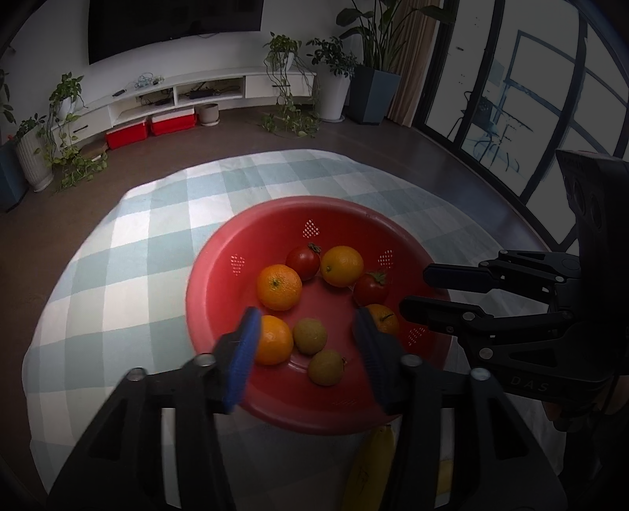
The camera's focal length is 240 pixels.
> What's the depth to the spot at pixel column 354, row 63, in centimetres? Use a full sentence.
From where the picture was taken, the spot at pixel column 354, row 63 is about 148.9 centimetres away.
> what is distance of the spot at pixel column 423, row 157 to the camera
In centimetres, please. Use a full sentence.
Looking through the camera, the spot at pixel column 423, row 157 is about 173.3 centimetres away.
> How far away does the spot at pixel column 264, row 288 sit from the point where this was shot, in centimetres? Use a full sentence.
The spot at pixel column 264, row 288 sits 19.5 centimetres from the camera.
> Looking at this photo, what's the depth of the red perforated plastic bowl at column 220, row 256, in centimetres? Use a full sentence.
The range from the camera to the red perforated plastic bowl at column 220, row 256 is 18.0 centimetres.
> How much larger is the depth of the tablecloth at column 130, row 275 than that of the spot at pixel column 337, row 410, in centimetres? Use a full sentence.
Behind the spot at pixel column 337, row 410, at a greater camera distance, sits the tablecloth at column 130, row 275, by 9.0 centimetres.
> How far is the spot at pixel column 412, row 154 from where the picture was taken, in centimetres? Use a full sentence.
Looking through the camera, the spot at pixel column 412, row 154 is about 170.8 centimetres away.
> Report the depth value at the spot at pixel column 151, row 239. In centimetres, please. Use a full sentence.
The z-distance from the camera to the spot at pixel column 151, row 239 is 24.5 centimetres.
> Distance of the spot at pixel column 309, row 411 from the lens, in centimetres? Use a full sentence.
The spot at pixel column 309, row 411 lies at roughly 11.4 centimetres from the camera.
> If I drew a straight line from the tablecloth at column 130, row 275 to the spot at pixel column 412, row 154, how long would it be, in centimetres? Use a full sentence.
The tablecloth at column 130, row 275 and the spot at pixel column 412, row 154 sit about 199.3 centimetres from each other.
